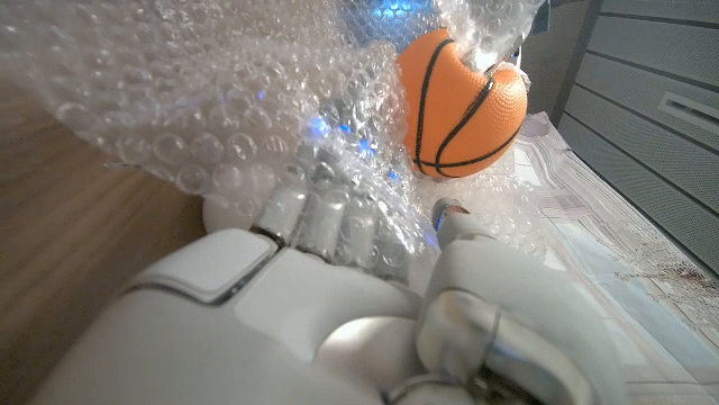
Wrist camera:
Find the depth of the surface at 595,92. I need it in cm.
roughly 157.2 centimetres

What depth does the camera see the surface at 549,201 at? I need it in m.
roughly 0.758 metres

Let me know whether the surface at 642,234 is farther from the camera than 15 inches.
yes

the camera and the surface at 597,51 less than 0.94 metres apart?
no

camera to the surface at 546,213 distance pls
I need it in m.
roughly 0.717 metres

